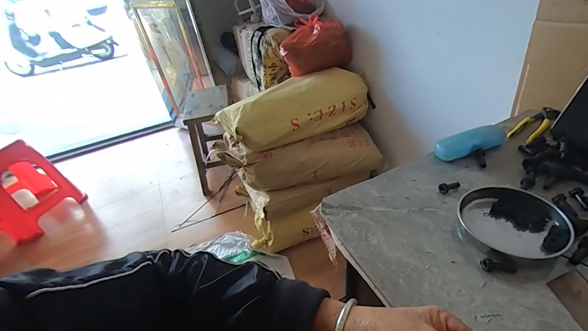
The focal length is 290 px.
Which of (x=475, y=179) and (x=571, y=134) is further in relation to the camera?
(x=571, y=134)

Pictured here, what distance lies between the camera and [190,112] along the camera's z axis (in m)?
1.730

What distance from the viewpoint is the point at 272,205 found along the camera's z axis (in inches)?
50.66

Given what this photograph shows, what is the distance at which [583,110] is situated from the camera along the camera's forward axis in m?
0.586

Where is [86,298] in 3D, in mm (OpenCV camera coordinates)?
(-155, 99, 224)

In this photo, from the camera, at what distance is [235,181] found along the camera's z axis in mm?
2020

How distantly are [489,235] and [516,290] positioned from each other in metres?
0.088

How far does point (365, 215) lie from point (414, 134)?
4.031 ft

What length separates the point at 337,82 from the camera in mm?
1255

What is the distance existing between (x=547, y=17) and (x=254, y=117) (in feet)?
2.849

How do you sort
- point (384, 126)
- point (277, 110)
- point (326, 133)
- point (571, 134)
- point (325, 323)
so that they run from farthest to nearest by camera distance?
point (384, 126) > point (326, 133) > point (277, 110) > point (571, 134) > point (325, 323)

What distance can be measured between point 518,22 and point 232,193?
1.745 meters

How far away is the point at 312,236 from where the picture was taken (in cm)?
141.1

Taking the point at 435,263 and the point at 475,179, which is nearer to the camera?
the point at 435,263

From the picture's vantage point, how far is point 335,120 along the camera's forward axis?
4.208ft

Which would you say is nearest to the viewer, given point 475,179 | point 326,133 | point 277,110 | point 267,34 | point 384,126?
point 475,179

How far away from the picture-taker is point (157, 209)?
6.786ft

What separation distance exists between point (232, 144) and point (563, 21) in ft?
3.637

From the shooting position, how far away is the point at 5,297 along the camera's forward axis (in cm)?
18.9

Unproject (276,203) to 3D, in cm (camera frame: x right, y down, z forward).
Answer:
(-7.6, 16.8, 128.5)

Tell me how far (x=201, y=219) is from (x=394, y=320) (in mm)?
1675

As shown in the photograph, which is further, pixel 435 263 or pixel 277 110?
pixel 277 110

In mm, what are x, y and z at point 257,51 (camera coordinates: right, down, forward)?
(-189, -593, 1556)
